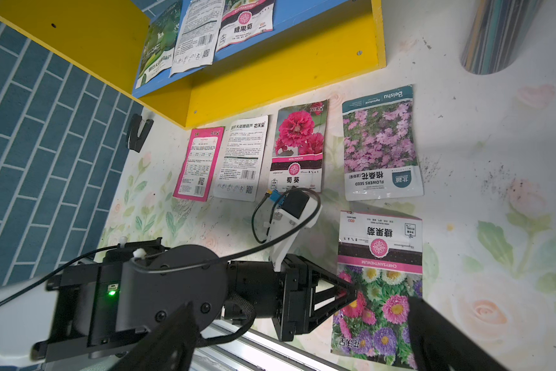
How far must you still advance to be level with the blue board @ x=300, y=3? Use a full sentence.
In the gripper's forward direction, the gap from the tips to the blue board @ x=300, y=3 measures 32.0 cm.
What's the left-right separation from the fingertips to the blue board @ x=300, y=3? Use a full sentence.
With respect to the gripper tips, the lateral displacement of the blue board @ x=300, y=3 is 0.3 cm right.
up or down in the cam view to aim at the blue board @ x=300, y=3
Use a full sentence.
In this camera frame, the fingers aim at the blue board @ x=300, y=3 once they move up.
